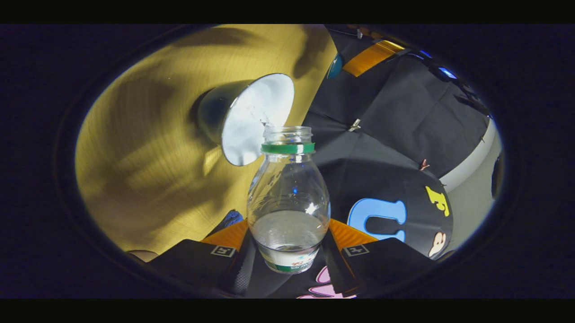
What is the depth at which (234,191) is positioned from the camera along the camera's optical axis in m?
0.23

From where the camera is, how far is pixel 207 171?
13.3cm

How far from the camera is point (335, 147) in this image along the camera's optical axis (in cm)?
57.8

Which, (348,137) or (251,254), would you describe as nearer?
(251,254)

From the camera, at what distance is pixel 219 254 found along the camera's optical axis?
0.06 meters

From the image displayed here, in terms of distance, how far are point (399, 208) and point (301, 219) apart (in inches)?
22.59

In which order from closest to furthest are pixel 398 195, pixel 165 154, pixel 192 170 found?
pixel 165 154, pixel 192 170, pixel 398 195

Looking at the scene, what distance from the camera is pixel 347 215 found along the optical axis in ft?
1.49

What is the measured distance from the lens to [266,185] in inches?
3.63

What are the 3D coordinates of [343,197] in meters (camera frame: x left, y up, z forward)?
(-0.205, -0.134, 0.488)

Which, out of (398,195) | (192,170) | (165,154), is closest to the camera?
(165,154)

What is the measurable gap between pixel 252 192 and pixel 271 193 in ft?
0.06

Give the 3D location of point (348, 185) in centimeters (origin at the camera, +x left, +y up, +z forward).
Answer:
(-22.9, -8.7, 50.7)

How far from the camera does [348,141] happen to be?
57.8cm

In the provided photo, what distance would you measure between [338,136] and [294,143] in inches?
21.48

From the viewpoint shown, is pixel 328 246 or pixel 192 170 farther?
pixel 192 170

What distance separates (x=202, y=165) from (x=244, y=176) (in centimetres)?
11.5

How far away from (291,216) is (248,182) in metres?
0.20

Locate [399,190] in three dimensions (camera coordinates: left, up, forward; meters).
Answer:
(-0.467, -0.123, 0.459)

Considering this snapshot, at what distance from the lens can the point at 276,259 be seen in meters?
0.10

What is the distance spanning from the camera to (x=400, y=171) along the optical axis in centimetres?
50.0

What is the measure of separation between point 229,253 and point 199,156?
9.4 centimetres
